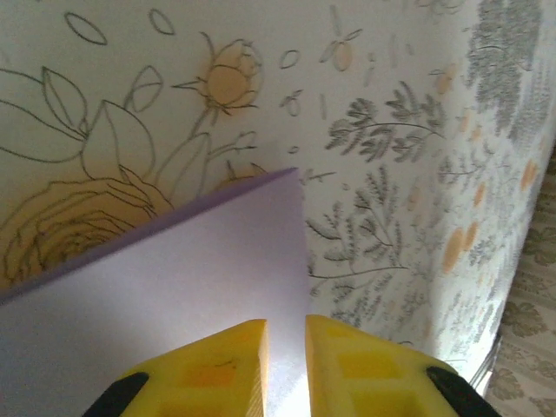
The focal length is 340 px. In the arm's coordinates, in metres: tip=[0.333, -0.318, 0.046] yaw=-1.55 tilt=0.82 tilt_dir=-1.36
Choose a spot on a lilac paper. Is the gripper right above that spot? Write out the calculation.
Lilac paper: at (219, 264)
Spot straight below the gripper: (244, 306)
Gap right in the picture ≈ -0.009 m
Gap up in the picture ≈ 0.018 m
Picture right, in the arm's axes = (cos(yaw), sin(yaw)) = (cos(-1.55), sin(-1.55)) = (0.021, -1.000)
Picture up, in the arm's axes = (-sin(yaw), cos(yaw)) = (1.000, 0.021)
Move = gap right · picture right + gap up · picture up = -0.009 · (0.021, -1.000) + 0.018 · (1.000, 0.021) = (0.018, 0.009) m
Target = tip + move = (0.333, -0.318) + (0.018, 0.009) = (0.351, -0.309) m
Length of the move = √(0.018² + 0.009²) = 0.02012 m
Lined up (within 0.02 m)? 0.02012 ≥ 0.02, so no
